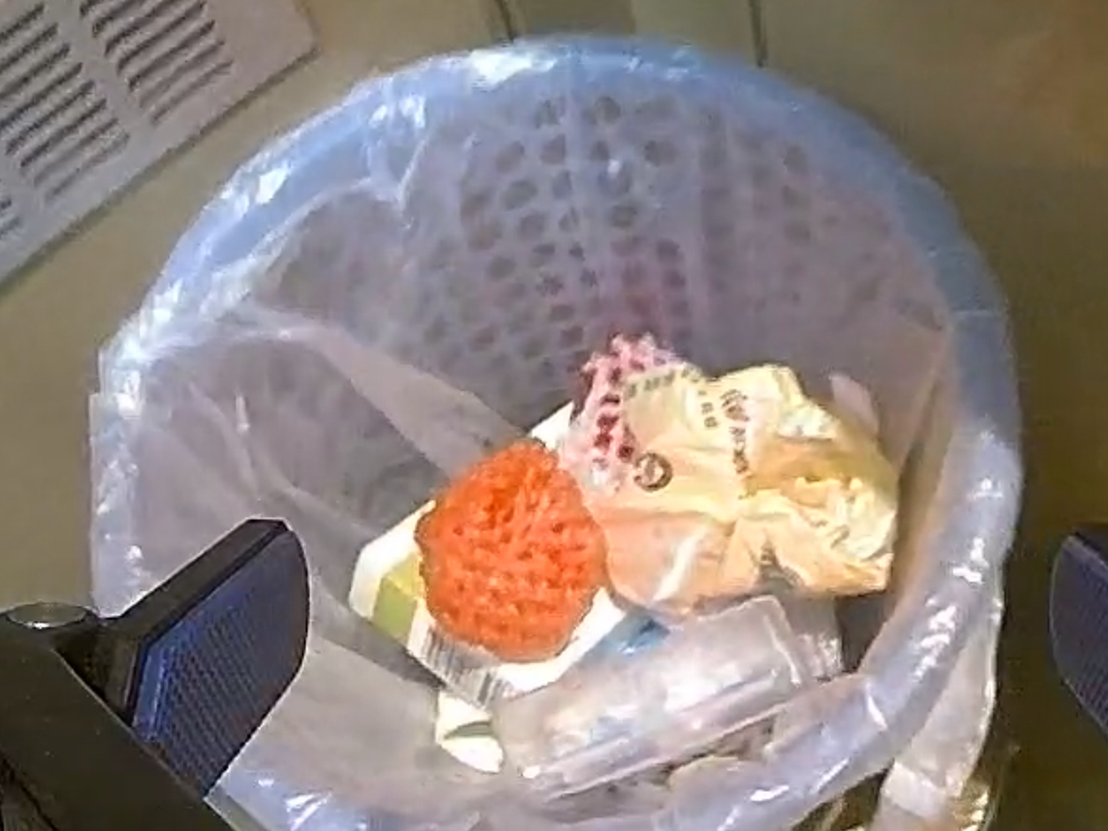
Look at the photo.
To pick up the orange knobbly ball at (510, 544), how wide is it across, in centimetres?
About 5.6 cm.
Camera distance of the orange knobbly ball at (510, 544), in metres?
About 0.403 m.
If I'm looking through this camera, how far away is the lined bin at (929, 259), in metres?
About 0.364 m.
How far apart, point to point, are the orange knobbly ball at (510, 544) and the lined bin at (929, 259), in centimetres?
About 14.7 cm.
